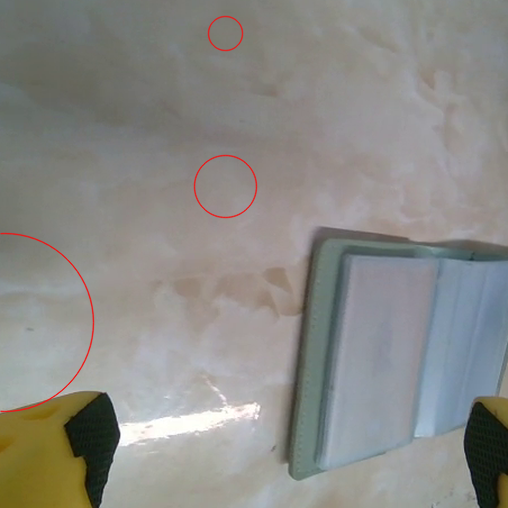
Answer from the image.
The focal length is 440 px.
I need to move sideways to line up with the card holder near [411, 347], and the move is 5.8 centimetres to the right.
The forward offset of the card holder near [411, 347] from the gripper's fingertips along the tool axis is 10.2 centimetres.
